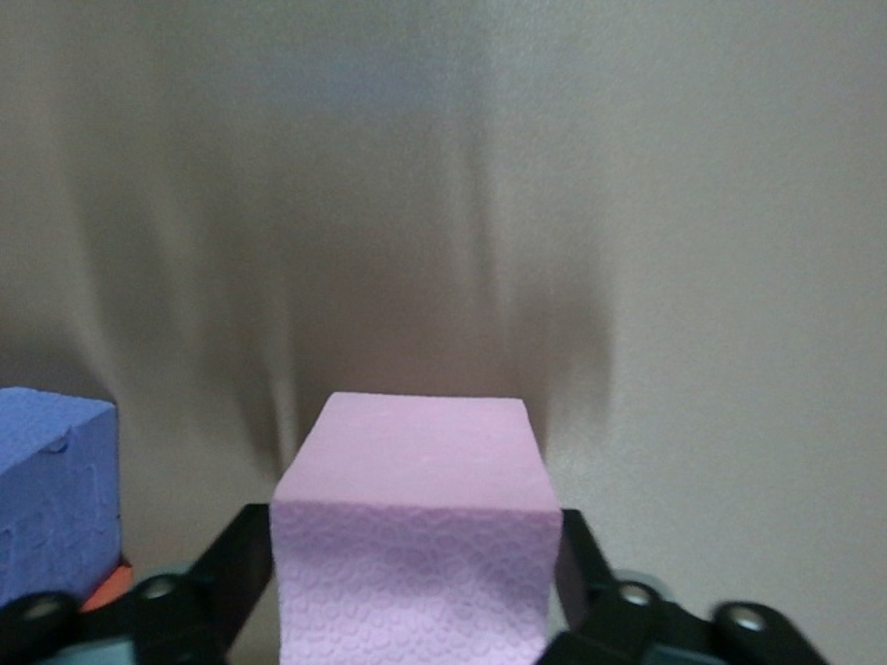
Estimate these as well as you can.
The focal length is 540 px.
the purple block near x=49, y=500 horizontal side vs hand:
Left
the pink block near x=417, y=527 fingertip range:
5.2 centimeters
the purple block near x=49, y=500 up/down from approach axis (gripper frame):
Up by 2.0 centimeters
